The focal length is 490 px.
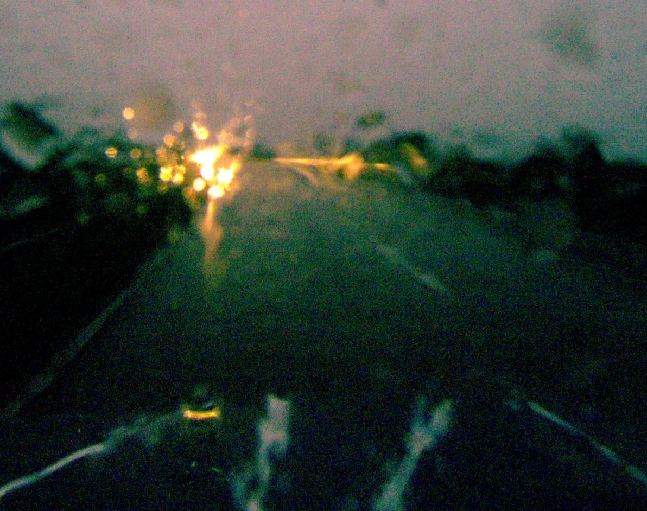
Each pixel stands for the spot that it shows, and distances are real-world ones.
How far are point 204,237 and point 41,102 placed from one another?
4991 centimetres

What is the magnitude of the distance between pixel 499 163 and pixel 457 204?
71.2m

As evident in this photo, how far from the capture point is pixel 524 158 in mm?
77430

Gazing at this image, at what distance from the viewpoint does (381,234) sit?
925 centimetres

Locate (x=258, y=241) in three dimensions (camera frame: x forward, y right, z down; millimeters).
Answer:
(8917, -1178, -249)

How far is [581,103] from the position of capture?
2.55 meters

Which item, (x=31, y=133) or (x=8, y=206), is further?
(x=31, y=133)

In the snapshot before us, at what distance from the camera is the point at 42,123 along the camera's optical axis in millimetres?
48067

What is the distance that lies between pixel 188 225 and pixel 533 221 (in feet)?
24.8

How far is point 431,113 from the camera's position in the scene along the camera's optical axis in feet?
9.43

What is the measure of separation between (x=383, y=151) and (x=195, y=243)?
2644 inches

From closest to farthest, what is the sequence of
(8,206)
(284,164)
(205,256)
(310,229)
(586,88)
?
(586,88) → (205,256) → (310,229) → (8,206) → (284,164)

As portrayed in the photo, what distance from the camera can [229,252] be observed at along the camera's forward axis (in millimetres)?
8080

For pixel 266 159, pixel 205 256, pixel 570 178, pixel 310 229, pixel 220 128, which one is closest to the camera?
pixel 220 128

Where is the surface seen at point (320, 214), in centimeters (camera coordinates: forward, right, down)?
(1166, -9, -97)

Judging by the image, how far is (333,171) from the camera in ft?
103

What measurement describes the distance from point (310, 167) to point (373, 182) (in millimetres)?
16723

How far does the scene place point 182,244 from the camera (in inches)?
349

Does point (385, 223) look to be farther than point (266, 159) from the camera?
No

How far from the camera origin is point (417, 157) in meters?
65.0

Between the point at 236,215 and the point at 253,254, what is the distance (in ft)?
17.2

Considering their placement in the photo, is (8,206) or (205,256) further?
(8,206)

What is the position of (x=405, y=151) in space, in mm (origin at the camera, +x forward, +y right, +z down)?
(67431, 11101, -14156)
